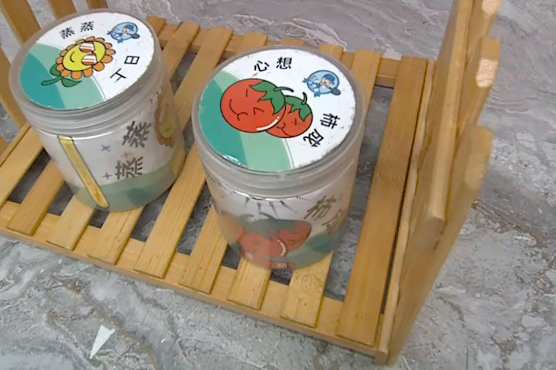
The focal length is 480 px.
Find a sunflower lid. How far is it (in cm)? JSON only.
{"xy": [87, 61], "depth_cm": 26.3}
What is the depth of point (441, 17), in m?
0.423
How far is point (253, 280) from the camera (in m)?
0.276
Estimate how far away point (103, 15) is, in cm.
28.8
